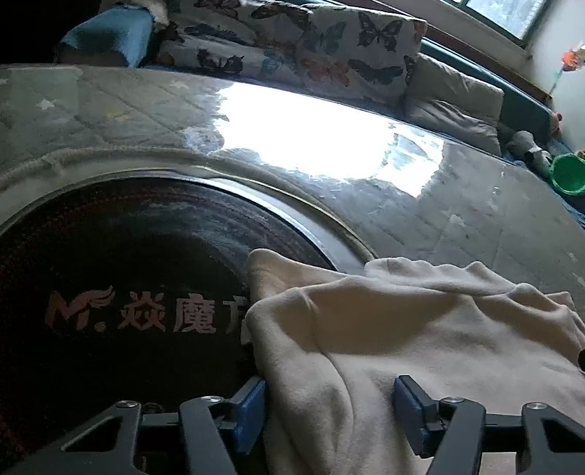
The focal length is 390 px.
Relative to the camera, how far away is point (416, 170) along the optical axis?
40.8 cm

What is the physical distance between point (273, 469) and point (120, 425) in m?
0.076

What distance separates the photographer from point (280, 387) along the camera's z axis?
5.86 inches

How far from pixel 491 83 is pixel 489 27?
93.4 centimetres

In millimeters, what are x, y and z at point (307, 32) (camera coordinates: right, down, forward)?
(42, -930, 1549)

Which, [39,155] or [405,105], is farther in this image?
[405,105]

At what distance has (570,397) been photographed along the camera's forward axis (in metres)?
0.178

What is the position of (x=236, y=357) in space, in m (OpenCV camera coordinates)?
(-0.028, 0.057, 0.178)

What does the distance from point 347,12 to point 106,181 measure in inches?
66.49

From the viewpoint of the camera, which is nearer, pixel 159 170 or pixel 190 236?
pixel 190 236

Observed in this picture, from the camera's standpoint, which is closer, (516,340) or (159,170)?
(516,340)

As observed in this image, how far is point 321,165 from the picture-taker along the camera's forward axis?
34.3 cm

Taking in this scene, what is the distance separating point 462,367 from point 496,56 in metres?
3.150

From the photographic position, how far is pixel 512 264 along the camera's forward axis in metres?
0.328

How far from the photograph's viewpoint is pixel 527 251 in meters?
0.361

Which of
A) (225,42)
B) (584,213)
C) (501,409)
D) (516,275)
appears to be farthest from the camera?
(584,213)

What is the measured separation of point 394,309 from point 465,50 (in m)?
2.557

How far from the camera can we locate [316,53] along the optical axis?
1589mm

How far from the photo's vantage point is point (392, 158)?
0.407 m

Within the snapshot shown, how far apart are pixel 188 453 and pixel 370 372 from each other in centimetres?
11.1

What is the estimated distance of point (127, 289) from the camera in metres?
0.188

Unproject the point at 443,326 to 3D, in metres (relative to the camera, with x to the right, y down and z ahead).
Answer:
(0.088, 0.051, 0.206)

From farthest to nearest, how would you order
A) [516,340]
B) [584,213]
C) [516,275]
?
[584,213] > [516,275] > [516,340]
